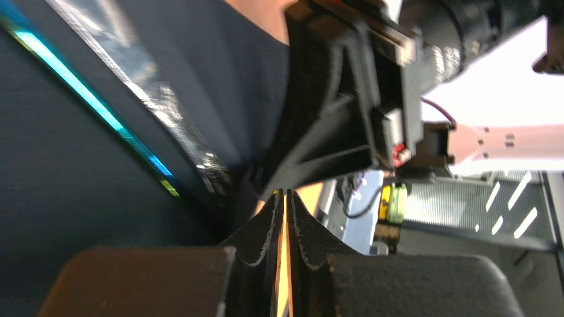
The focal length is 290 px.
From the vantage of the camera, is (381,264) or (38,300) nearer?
(381,264)

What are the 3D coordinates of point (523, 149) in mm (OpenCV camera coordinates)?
(278, -14, 331)

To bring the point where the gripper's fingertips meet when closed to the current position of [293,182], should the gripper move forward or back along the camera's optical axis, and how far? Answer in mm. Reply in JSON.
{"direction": "forward", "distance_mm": 41}

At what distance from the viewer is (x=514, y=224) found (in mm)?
3641

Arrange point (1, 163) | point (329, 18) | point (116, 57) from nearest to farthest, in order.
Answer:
point (1, 163)
point (116, 57)
point (329, 18)

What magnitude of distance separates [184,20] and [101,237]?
96 mm

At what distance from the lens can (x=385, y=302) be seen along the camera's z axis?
1.16 inches

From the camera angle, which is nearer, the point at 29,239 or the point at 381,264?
the point at 381,264

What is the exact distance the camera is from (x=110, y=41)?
9.7 centimetres

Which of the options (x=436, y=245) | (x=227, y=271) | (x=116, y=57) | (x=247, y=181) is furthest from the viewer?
(x=436, y=245)

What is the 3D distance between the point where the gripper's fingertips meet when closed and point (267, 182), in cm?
3.9

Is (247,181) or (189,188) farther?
(247,181)

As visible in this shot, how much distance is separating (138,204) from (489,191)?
4860 mm

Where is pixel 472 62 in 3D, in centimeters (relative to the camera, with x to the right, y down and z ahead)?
(10.0, -5.3, 15.2)

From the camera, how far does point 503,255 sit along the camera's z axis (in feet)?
11.69

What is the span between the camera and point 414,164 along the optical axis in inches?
15.71

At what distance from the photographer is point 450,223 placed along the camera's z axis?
393.6 centimetres

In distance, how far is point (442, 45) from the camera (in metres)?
0.14

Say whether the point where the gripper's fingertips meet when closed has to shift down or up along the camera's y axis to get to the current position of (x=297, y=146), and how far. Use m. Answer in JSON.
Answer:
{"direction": "up", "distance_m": 0.027}

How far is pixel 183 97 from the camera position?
5.13 inches

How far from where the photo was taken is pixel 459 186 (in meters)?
4.16

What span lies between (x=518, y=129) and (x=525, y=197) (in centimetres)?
451.0

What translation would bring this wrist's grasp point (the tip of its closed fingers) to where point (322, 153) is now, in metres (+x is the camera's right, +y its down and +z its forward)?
(0.023, -0.024, 0.027)

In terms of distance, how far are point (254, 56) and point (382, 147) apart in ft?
0.32

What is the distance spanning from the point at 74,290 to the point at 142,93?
3.74 inches

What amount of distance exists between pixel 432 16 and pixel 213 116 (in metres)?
0.12

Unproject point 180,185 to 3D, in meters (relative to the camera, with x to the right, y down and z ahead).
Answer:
(-0.049, 0.011, 0.133)
